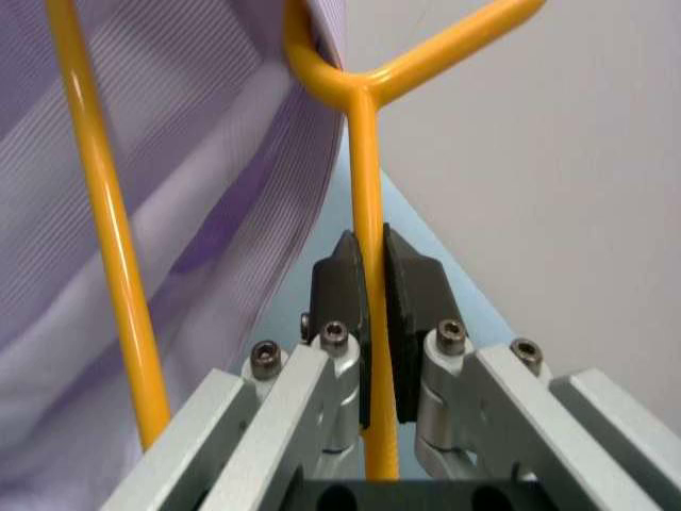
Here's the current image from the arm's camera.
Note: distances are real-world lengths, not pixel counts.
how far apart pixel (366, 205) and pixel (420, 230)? about 422 mm
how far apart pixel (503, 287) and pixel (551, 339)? about 93 mm
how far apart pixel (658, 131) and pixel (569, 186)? about 111 mm
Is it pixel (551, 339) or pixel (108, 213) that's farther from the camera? pixel (551, 339)
